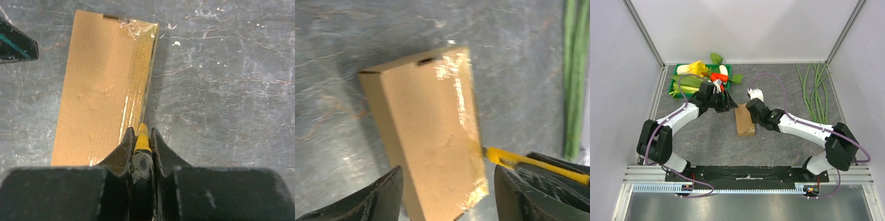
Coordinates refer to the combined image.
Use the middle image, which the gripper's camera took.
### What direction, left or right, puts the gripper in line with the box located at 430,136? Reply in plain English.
With respect to the fingers, the box located at 430,136 is located on the left.

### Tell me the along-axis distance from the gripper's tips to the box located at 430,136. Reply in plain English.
Along the tool axis, the box located at 430,136 sits beyond the tool tip by 2.4 in.

